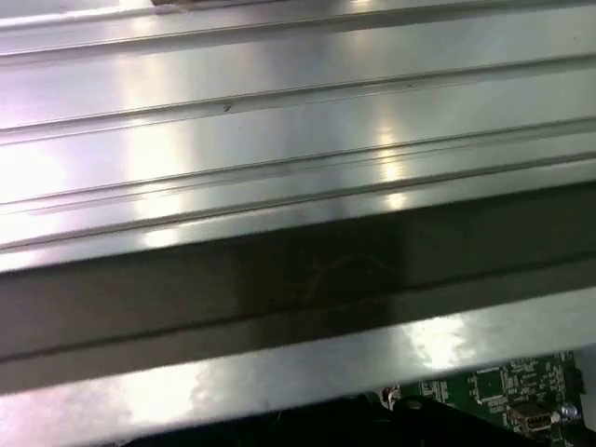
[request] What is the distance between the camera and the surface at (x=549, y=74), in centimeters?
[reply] The z-distance from the camera to the surface at (x=549, y=74) is 23.0 cm.
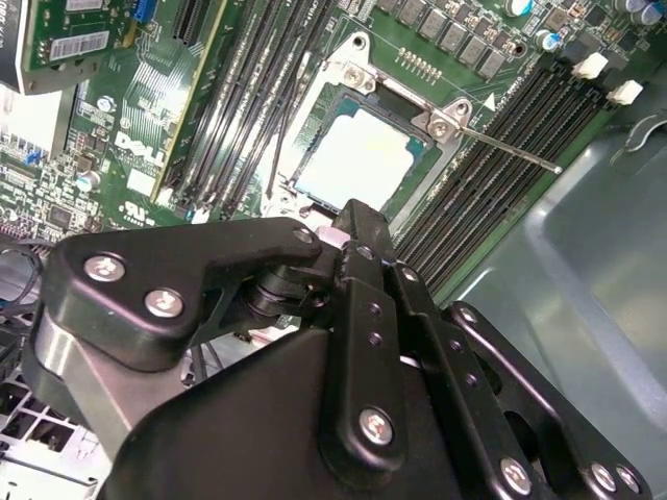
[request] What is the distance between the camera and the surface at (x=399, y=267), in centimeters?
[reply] The z-distance from the camera to the surface at (x=399, y=267) is 12.9 cm.
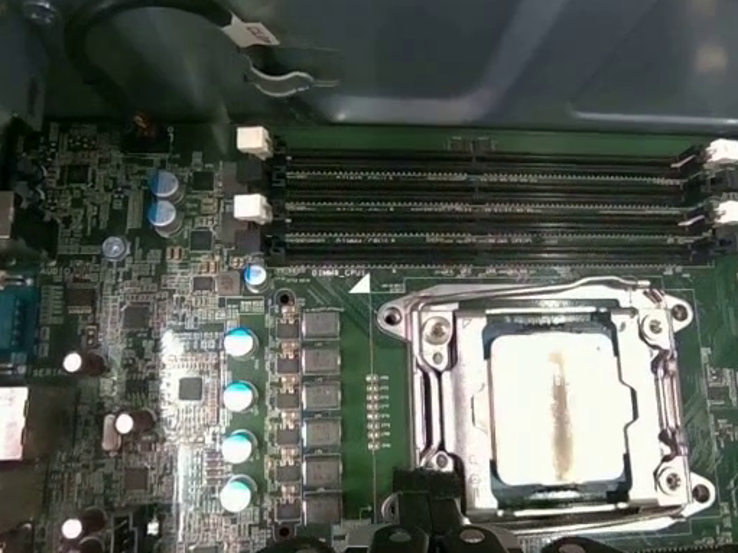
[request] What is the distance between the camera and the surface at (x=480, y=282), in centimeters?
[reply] The z-distance from the camera to the surface at (x=480, y=282) is 18.1 cm.
